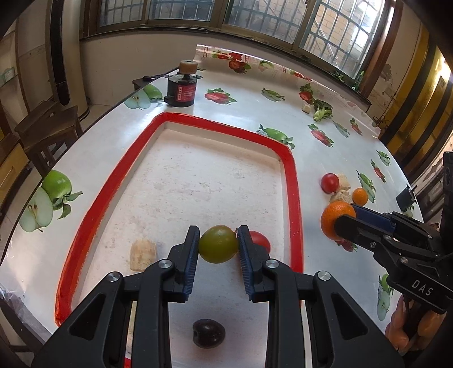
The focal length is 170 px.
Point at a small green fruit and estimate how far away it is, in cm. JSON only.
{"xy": [217, 245], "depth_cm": 10.6}
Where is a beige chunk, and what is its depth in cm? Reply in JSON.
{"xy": [143, 250], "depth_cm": 12.8}
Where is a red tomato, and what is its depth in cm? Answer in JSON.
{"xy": [329, 182], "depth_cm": 23.8}
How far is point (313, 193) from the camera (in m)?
0.244
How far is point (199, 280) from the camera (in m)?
0.144
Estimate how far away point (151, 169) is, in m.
0.207
